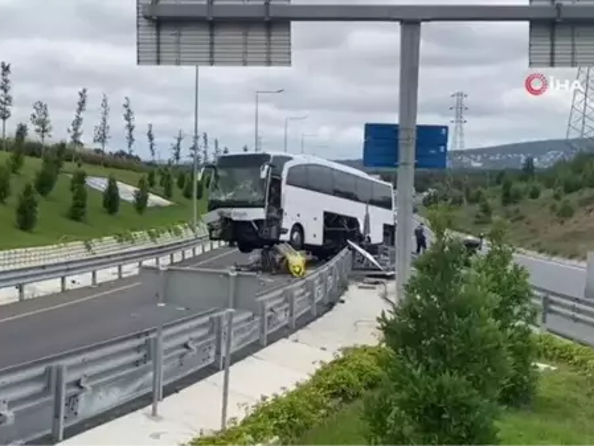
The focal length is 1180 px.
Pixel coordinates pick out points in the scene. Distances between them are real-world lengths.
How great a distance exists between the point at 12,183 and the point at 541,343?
41193 mm

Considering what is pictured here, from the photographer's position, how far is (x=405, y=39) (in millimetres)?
21611

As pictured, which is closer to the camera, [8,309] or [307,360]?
[307,360]

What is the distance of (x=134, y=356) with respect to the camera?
1148 cm

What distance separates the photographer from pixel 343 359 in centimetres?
1615

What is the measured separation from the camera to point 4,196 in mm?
51032

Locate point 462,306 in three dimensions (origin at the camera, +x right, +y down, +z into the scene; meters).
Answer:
(1.20, 0.60, 8.57)

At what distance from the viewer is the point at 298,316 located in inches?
862

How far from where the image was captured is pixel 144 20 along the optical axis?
20.7 m

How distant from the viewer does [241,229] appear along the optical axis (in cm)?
3860

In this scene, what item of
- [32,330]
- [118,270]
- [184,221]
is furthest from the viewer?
[184,221]

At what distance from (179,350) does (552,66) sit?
431 inches

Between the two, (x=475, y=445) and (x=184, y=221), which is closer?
(x=475, y=445)

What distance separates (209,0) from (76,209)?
36193 millimetres

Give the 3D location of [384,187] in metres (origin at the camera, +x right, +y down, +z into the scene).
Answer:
(3.69, -1.51, 49.91)

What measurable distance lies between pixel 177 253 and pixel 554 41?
82.2 ft

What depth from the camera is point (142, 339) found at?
1165 centimetres

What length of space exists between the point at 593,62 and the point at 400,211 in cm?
451

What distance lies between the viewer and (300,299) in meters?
22.2

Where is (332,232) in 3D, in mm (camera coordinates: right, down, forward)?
(1319, 342, 43588)

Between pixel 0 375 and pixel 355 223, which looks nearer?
pixel 0 375

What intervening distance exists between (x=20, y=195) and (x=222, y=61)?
29.1 m

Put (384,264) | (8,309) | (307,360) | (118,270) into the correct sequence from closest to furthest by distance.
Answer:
(307,360)
(8,309)
(118,270)
(384,264)
